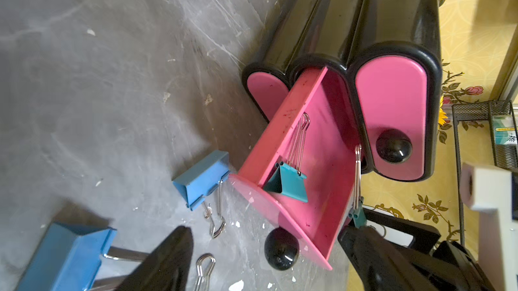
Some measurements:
As seen in the frame, on which horizontal side of the fingertips is the bottom drawer located at (314, 220)?
A) right
B) left
Answer: A)
which direction should the gripper slide sideways so it gets closer to the teal binder clip located at (285, 182)?
A) left
B) right
Answer: B)
